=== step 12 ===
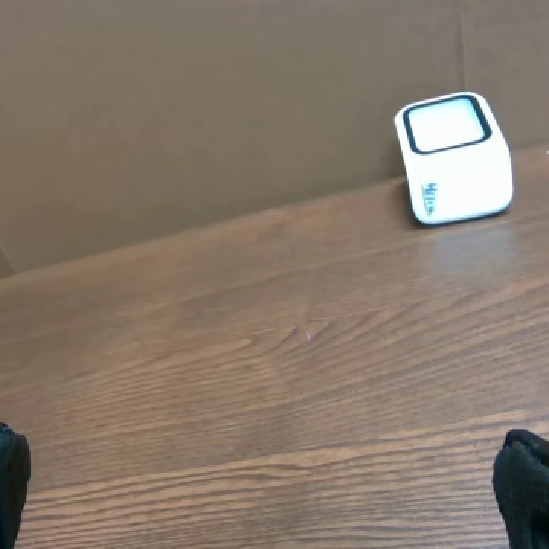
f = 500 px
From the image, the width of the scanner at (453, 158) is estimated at 9.1 cm.
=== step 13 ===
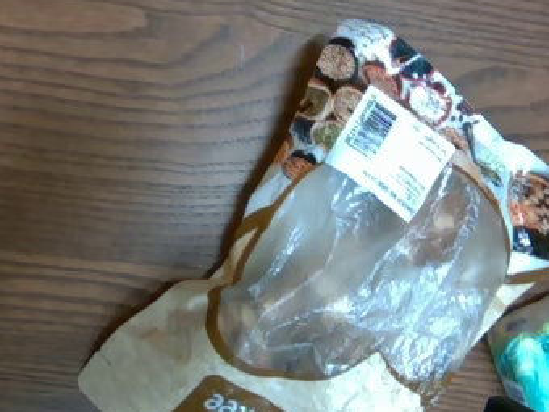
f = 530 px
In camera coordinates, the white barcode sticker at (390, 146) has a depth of 22.1 cm.
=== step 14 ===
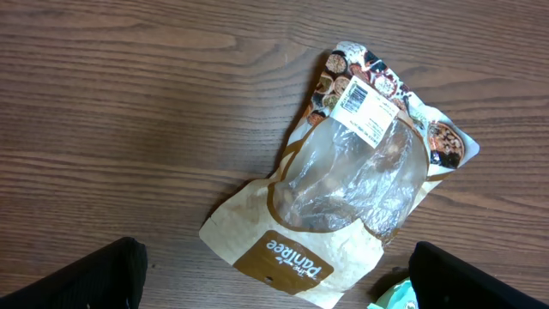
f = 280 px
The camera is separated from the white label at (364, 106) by 21.7 cm.
